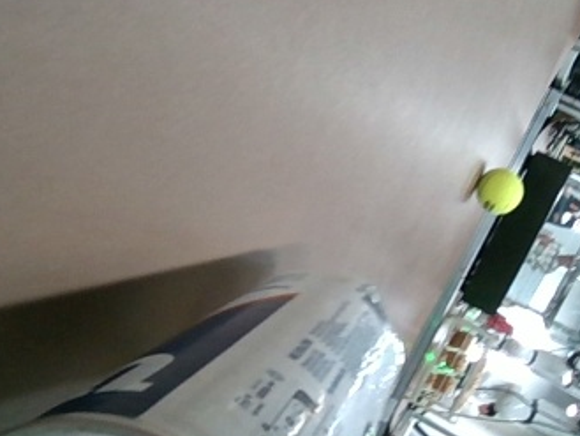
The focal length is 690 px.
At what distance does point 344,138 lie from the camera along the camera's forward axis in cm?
32.4

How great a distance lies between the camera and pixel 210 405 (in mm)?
136

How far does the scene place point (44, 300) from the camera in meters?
0.17

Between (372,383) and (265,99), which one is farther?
(265,99)

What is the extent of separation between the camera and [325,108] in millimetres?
280

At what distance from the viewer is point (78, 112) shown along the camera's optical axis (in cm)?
14.8

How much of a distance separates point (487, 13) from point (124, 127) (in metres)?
0.38

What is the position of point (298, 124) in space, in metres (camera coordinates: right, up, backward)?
(0.004, 0.034, -0.262)

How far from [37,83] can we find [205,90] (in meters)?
0.06

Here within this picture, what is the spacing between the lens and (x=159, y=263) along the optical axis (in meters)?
0.21

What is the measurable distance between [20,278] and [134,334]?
6.9 centimetres

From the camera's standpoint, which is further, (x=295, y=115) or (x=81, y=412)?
(x=295, y=115)

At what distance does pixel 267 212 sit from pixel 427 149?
0.917ft

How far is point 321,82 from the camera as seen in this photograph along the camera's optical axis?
263 mm

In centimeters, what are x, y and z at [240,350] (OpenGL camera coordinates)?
(-1.2, -3.2, -16.3)

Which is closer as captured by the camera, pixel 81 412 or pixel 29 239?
pixel 81 412

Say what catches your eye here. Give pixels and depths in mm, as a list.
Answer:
- can [198, 419]: 131 mm

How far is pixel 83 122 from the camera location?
5.95 inches
